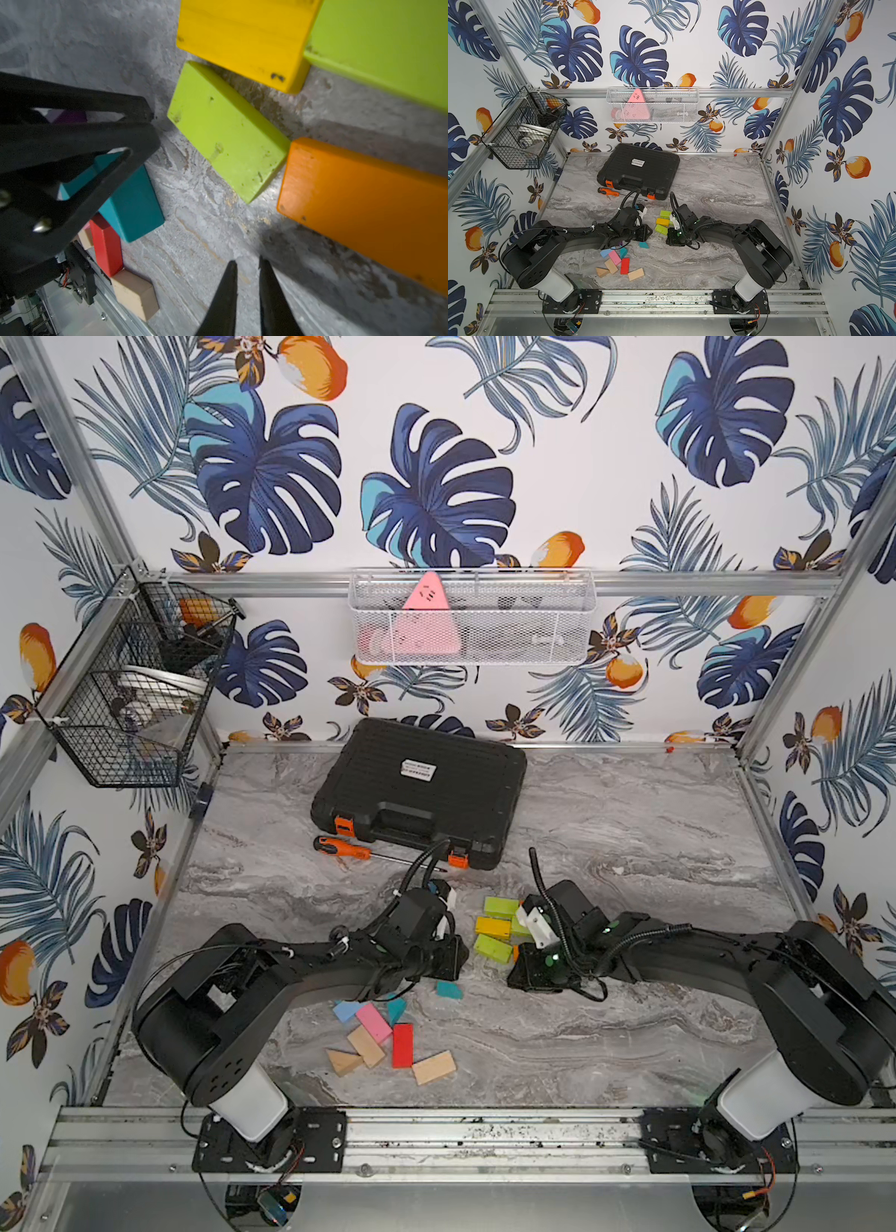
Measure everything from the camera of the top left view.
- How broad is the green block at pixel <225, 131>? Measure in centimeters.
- About 3.1cm.
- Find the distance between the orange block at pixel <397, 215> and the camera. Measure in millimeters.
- About 57mm.
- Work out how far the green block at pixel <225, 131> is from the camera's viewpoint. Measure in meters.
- About 0.080m.
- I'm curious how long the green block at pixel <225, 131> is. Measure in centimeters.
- About 6.1cm.
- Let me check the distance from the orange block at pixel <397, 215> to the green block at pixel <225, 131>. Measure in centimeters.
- About 6.6cm.
